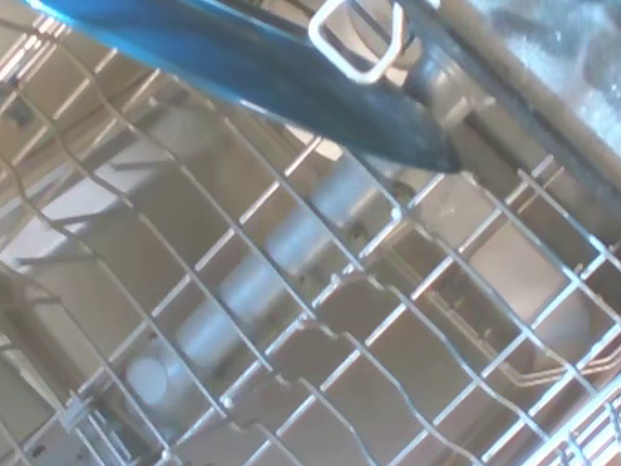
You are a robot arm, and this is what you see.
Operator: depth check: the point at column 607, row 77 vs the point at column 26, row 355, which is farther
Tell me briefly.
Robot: The point at column 26, row 355.
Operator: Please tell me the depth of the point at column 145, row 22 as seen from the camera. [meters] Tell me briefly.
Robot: 0.341 m or so.
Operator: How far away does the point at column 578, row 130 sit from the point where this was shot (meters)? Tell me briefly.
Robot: Its depth is about 0.296 m.
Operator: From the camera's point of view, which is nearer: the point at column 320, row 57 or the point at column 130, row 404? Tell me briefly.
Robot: Closer: the point at column 320, row 57
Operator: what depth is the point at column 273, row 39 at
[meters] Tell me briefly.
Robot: About 0.359 m.
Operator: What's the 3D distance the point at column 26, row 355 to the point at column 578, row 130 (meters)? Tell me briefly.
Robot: My estimate is 0.469 m.
